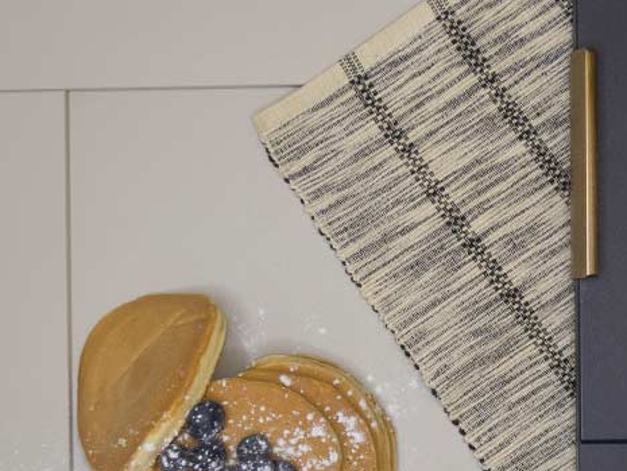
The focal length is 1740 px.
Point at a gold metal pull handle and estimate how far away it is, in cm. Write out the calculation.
Position in the image: (583, 165)
Endpoints: (583, 49), (585, 275)
Span in pixels = sqrt((585 - 583)^2 + (275 - 49)^2) = 226 px
Physical span ≈ 9.8 cm
Depth = focal length * physical span / span in pixels = 1740 * 9.8 / 226 = 75.5 cm
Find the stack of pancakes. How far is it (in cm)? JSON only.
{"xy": [263, 402], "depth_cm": 76.9}
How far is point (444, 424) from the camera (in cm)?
80.5
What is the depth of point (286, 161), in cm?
80.2
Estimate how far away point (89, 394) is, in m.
0.77
